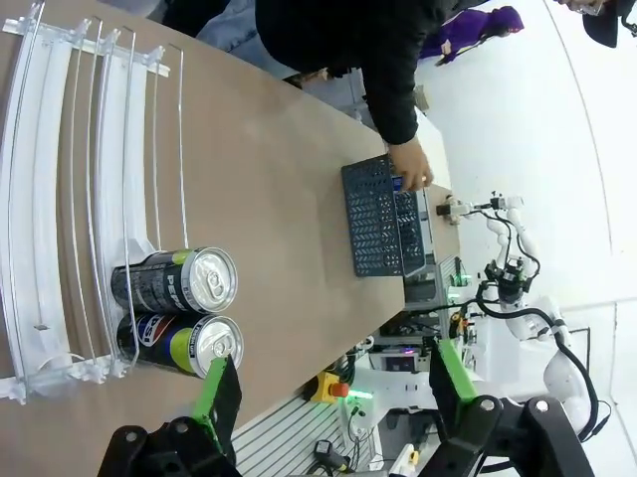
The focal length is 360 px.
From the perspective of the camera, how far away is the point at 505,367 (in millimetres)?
2664

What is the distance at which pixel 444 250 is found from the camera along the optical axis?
8.392 ft

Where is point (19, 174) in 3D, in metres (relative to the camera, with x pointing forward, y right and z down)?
(0.256, -0.287, -0.067)

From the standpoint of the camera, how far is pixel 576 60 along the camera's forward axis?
310.3 cm

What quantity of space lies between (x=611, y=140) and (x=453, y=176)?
2013mm

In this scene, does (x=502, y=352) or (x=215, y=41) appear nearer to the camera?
(x=215, y=41)

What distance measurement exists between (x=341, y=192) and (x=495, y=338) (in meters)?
2.520

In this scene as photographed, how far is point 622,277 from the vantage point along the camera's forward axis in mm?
2948

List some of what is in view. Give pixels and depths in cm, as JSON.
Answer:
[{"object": "dispenser", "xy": [60, 149], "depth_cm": 29.9}]

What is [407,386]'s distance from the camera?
945mm

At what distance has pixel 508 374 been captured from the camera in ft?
8.688

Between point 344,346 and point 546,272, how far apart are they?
3626 mm

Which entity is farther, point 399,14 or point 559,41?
point 559,41

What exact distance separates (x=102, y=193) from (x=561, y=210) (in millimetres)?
4183

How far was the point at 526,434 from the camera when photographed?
3.29 inches

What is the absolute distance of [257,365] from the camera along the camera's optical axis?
53.4cm

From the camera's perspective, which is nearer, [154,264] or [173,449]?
[173,449]

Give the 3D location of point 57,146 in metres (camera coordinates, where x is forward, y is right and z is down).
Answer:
(0.293, -0.269, -0.101)
